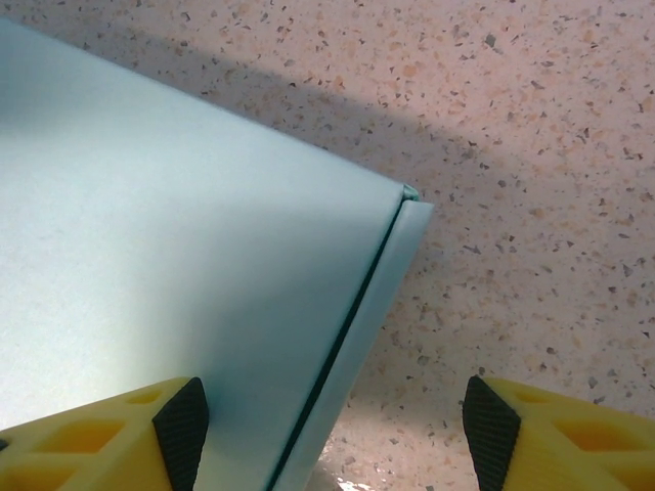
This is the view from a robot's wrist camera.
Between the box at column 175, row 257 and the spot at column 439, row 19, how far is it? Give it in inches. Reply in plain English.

Around 4.5 inches, point to point.

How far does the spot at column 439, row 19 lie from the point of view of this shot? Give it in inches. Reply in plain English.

5.2 inches, roughly.

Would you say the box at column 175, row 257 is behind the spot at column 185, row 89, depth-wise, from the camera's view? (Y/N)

N

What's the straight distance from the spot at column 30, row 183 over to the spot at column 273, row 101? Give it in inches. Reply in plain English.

Straight line: 3.1 inches.

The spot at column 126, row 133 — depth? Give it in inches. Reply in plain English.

About 4.1 inches.

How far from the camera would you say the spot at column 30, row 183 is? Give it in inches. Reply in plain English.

4.3 inches.

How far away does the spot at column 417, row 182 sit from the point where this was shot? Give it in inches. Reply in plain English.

Depth: 5.1 inches.

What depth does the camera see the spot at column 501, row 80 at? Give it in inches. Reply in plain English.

Looks like 5.0 inches.

